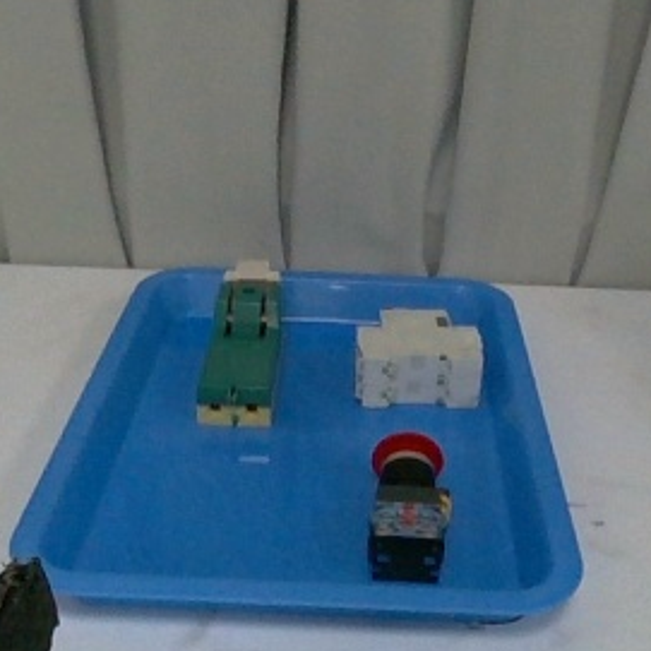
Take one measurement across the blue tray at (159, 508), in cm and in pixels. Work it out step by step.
Real span: about 26.1 cm
Opposite edges: (66, 431), (553, 455)
Span in the image = sqrt((553 - 66)^2 + (455 - 431)^2) = 488 px
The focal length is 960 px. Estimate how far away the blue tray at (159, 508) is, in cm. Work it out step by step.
Distance from the camera = focal length * real span / span in the image = 960 * 26.1 / 488 = 51.3 cm
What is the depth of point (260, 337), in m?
0.602
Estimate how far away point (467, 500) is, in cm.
52.2
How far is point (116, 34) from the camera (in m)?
0.638
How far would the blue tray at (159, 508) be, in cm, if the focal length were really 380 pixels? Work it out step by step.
Distance from the camera = focal length * real span / span in the image = 380 * 26.1 / 488 = 20.3 cm
